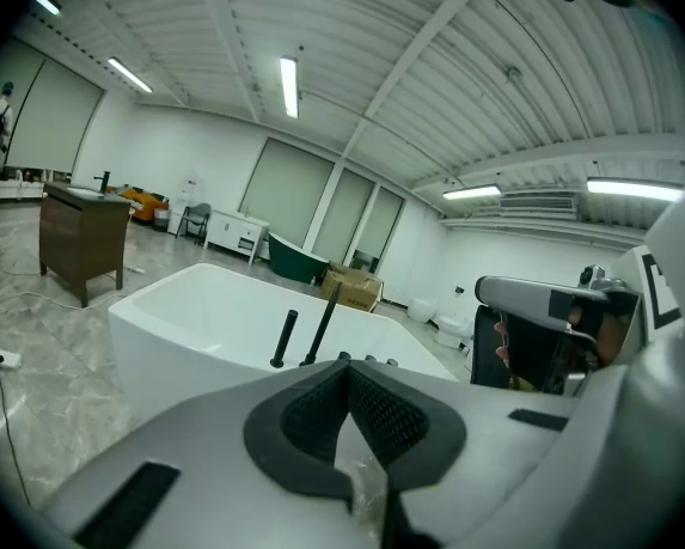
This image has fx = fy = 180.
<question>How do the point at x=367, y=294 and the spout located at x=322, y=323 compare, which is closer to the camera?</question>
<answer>Comparing the point at x=367, y=294 and the spout located at x=322, y=323, the smaller distance from the camera belongs to the spout located at x=322, y=323.</answer>
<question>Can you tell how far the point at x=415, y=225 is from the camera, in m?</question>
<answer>The point at x=415, y=225 has a depth from the camera of 4.22 m.</answer>
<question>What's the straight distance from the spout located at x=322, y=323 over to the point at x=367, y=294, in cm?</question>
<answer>From the spout located at x=322, y=323 to the point at x=367, y=294 it is 229 cm.</answer>
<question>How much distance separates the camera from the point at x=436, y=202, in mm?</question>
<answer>The point at x=436, y=202 is at a depth of 3892 mm.</answer>
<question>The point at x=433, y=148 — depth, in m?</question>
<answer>From the viewpoint of this photo, the point at x=433, y=148 is 2.33 m away.</answer>
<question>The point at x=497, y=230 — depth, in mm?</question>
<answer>The camera sees the point at x=497, y=230 at a depth of 3015 mm.</answer>
